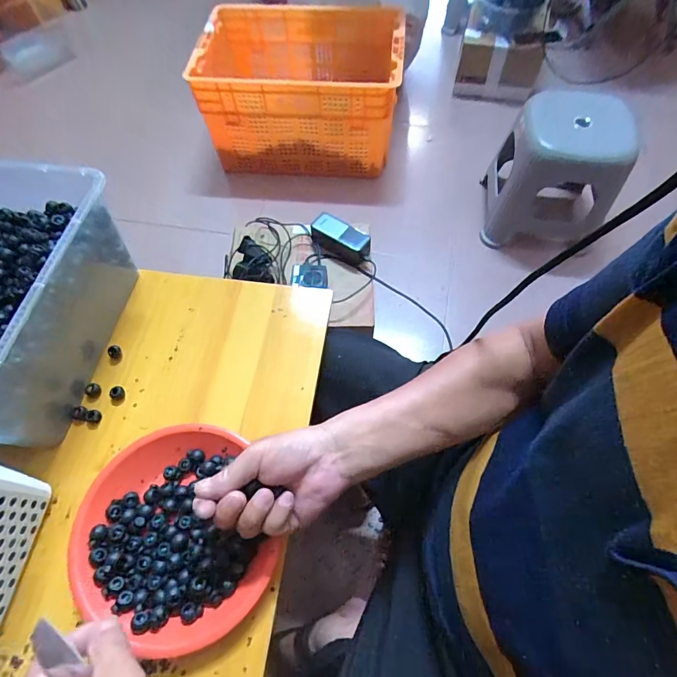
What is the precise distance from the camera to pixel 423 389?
374 mm

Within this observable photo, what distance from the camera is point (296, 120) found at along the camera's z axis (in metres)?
1.159

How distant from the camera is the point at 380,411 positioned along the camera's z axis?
35.7 cm

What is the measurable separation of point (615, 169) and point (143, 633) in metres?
1.351

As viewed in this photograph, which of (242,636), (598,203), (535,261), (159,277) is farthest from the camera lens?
(535,261)

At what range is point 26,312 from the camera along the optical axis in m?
0.351

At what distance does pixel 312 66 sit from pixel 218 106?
54.9cm

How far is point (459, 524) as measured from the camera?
13.64 inches

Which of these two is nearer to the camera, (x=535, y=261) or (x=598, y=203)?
(x=598, y=203)

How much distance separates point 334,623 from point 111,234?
69.4 cm

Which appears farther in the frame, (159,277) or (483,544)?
(159,277)

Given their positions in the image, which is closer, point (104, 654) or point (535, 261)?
point (104, 654)

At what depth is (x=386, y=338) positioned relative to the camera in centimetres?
113.1

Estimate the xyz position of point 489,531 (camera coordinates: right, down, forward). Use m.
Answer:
(0.121, 0.156, 0.315)

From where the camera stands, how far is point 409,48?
4.792ft

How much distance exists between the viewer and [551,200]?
3.883ft

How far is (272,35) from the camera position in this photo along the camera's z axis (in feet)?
4.536

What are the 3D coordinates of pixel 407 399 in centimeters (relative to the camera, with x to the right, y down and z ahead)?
(6.3, 5.7, 36.7)

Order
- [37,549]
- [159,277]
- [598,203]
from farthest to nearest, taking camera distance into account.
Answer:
[598,203]
[159,277]
[37,549]

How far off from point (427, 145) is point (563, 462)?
4.901 ft

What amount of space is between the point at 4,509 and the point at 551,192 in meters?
1.342

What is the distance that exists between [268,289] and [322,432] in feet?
0.788

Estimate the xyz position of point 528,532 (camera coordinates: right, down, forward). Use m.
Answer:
(0.141, 0.145, 0.291)
